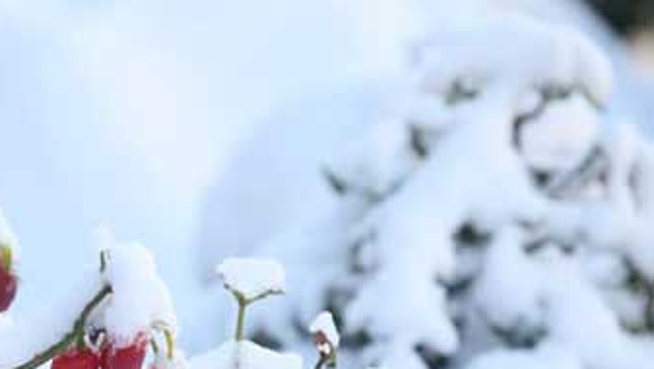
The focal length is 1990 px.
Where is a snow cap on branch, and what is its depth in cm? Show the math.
Location: (134, 294)
Opposite edges: (125, 243), (142, 331)
Size in pixels = √((142 − 125)² + (331 − 243)²) = 90 px
Real size ≈ 3.1 cm
Depth = focal length × real size ÷ size in pixels = 1990 × 3.1 ÷ 90 = 68.5 cm
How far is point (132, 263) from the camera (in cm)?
69.0
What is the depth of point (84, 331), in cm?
70.9
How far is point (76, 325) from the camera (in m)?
0.707
